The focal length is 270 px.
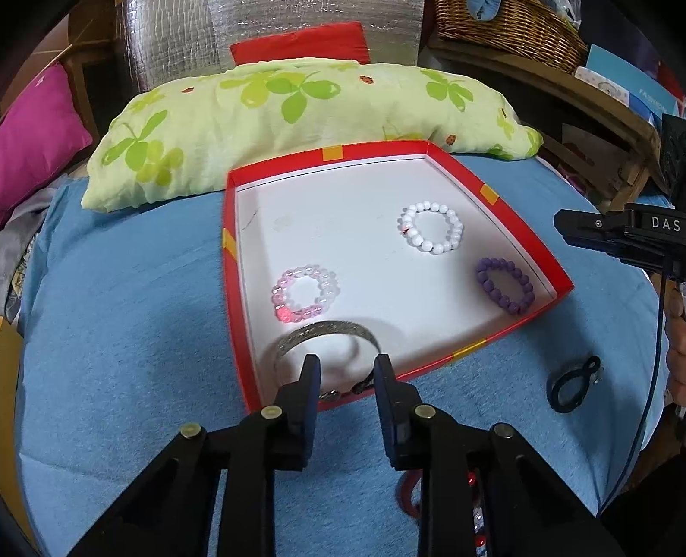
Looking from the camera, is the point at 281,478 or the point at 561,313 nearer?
the point at 281,478

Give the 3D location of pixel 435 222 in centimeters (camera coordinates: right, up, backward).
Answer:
(8.9, 5.5, -24.2)

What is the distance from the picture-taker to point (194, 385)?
148 millimetres

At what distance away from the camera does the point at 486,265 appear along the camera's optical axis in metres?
0.207

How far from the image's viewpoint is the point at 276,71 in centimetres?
26.8

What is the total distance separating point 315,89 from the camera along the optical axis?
0.851ft

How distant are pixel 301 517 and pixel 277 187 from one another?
0.991 ft

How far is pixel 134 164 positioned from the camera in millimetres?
221

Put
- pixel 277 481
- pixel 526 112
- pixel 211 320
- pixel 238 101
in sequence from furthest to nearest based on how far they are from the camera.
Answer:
pixel 526 112, pixel 238 101, pixel 211 320, pixel 277 481

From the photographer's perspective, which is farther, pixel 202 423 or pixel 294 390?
pixel 202 423

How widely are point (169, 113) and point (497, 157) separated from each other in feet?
1.724

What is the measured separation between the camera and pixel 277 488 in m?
0.111

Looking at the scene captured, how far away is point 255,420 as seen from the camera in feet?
0.230

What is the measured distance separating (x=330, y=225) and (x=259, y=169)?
12.5 cm

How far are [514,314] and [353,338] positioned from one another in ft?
0.435

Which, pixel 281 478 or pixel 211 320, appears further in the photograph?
pixel 211 320

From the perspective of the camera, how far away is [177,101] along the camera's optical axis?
24.2 cm

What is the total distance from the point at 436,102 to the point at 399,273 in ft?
0.896

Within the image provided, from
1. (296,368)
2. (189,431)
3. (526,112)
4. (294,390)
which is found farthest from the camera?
(526,112)

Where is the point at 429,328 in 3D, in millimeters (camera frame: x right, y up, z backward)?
(60, -34, -174)

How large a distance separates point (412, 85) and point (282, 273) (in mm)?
311

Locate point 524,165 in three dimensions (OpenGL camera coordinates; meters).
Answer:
(0.353, 0.227, -0.393)

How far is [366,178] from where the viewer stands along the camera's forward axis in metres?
0.292
